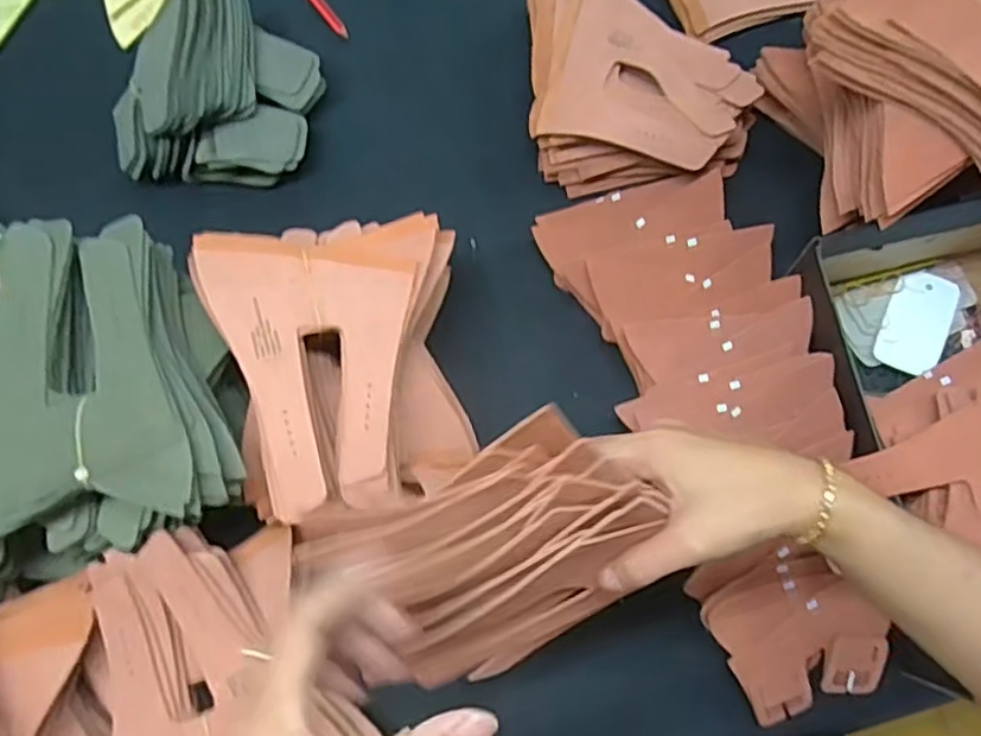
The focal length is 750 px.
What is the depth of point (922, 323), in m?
0.646
